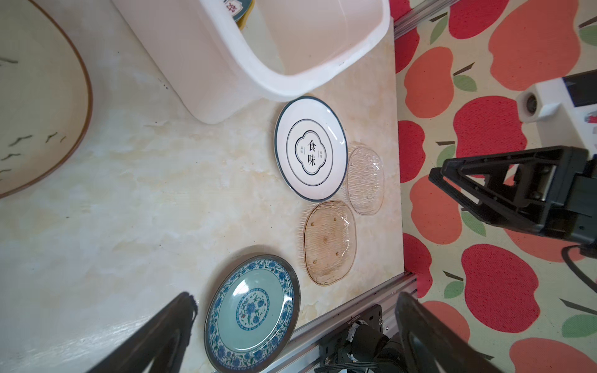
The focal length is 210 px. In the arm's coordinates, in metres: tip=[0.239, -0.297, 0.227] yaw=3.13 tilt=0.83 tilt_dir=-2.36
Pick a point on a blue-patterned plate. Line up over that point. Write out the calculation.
Blue-patterned plate: pixel (256, 302)
Going straight down, the gripper lands at: (187, 239)
Error right in the picture ≈ 0.096 m
Error up in the picture ≈ -0.096 m
Picture right, in the arm's axes = (cos(yaw), sin(yaw)) = (cos(3.13), sin(3.13)) = (-1.000, 0.012)
Picture up, in the arm's axes = (-sin(yaw), cos(yaw)) = (-0.012, -1.000)
Move = error right * picture right + error up * picture up = 0.096 * (-1.000, 0.012) + (-0.096) * (-0.012, -1.000) = (-0.095, 0.097) m
Goal = tip + move = (0.239, -0.297) + (-0.095, 0.097) = (0.144, -0.200) m
Distance to move = sqrt((-0.095)^2 + 0.097^2) = 0.136 m
Lined up before the move (within 0.02 m)? 0.136 >= 0.02, so no
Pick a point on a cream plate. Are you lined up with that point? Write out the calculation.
Cream plate: pixel (309, 140)
Going straight down, the gripper lands at: (187, 239)
Error right in the picture ≈ 0.201 m
Error up in the picture ≈ 0.151 m
Picture right, in the arm's axes = (cos(yaw), sin(yaw)) = (cos(3.13), sin(3.13)) = (-1.000, 0.012)
Picture up, in the arm's axes = (-sin(yaw), cos(yaw)) = (-0.012, -1.000)
Move = error right * picture right + error up * picture up = 0.201 * (-1.000, 0.012) + 0.151 * (-0.012, -1.000) = (-0.203, -0.149) m
Goal = tip + move = (0.239, -0.297) + (-0.203, -0.149) = (0.036, -0.446) m
Distance to move = sqrt((-0.203)^2 + (-0.149)^2) = 0.252 m
Lined up (within 0.02 m)? 0.252 >= 0.02, so no
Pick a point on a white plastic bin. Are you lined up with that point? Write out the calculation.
White plastic bin: pixel (318, 34)
Going straight down, the gripper lands at: (187, 239)
Error right in the picture ≈ 0.142 m
Error up in the picture ≈ 0.269 m
Picture right, in the arm's axes = (cos(yaw), sin(yaw)) = (cos(3.13), sin(3.13)) = (-1.000, 0.012)
Picture up, in the arm's axes = (-sin(yaw), cos(yaw)) = (-0.012, -1.000)
Move = error right * picture right + error up * picture up = 0.142 * (-1.000, 0.012) + 0.269 * (-0.012, -1.000) = (-0.145, -0.267) m
Goal = tip + move = (0.239, -0.297) + (-0.145, -0.267) = (0.094, -0.564) m
Distance to move = sqrt((-0.145)^2 + (-0.267)^2) = 0.304 m
Lined up (within 0.02 m)? 0.304 >= 0.02, so no
